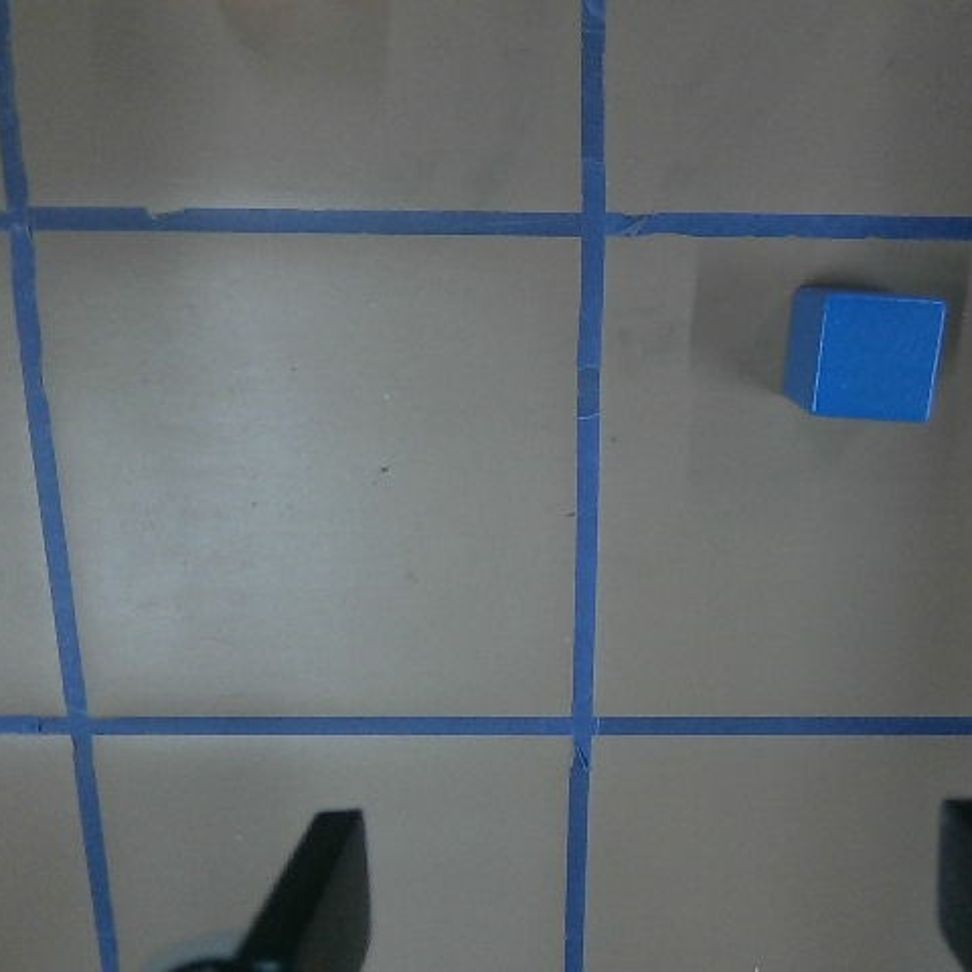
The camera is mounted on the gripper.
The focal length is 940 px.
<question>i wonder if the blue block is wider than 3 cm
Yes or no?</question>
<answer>Yes.</answer>
